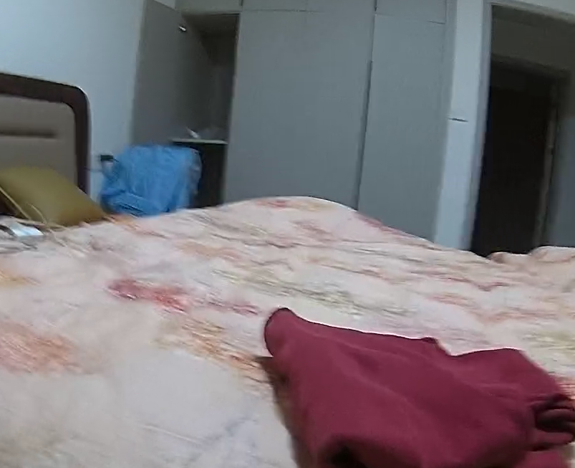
- closest to cam between point (253,83) and point (568,158)? Format: JSON
- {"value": "point (253,83)"}
- Which is farther from the spot the photo was taken from, point (558,460) or point (271,321)? Format: JSON
- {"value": "point (271,321)"}
- Give an estimate of the distance between point (30,164) and point (568,158). [mm] Format: JSON
- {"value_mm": 3945}
- how far between point (558,460) and point (271,321)
[mm] Format: JSON
- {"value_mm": 304}
